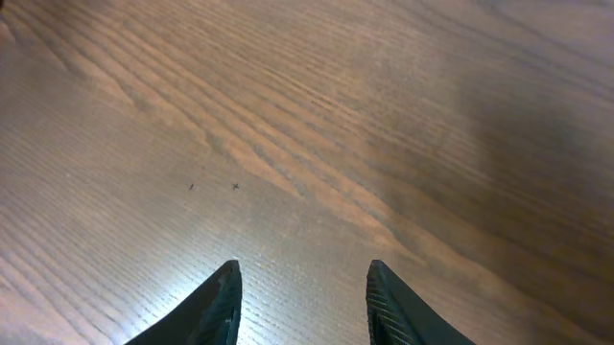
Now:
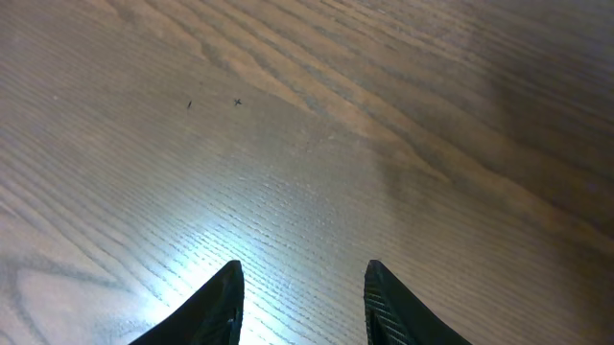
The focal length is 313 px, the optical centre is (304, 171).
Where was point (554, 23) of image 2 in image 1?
[507, 128]
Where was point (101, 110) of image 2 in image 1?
[109, 189]
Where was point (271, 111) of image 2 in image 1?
[265, 196]
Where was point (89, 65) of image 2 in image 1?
[103, 148]
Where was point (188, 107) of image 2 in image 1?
[190, 189]
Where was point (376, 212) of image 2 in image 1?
[360, 293]
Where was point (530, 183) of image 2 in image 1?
[498, 268]
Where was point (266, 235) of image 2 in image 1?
[256, 314]
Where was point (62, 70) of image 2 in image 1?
[78, 151]
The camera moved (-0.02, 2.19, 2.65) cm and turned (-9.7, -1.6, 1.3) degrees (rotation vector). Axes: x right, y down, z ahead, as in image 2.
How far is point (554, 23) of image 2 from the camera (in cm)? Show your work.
In image 1: (507, 128)
Lens distortion: small
With the camera's turn undone = (507, 128) rotated by (9.7, 1.6, -1.3) degrees = (527, 66)
Shift in y = 66 - 23 = 43 px
Pixels from centre = 66 - 171 = -105 px
Depth = (focal length × move down - pixels from centre × move ahead) / shift = (313 × 2.19 - (-105) × 2.65) / 43 = (685.47 - (-278.25)) / 43 = 963.72 / 43 = 22.4 cm
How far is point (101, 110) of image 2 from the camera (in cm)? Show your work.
In image 1: (109, 189)
Lens distortion: small
With the camera's turn undone = (109, 189) rotated by (9.7, 1.6, -1.3) degrees = (120, 140)
Shift in y = 140 - 110 = 30 px
Pixels from centre = 140 - 171 = -31 px
Depth = (focal length × move down - pixels from centre × move ahead) / shift = (313 × 2.19 - (-31) × 2.65) / 30 = (685.47 - (-82.15)) / 30 = 767.62 / 30 = 25.6 cm
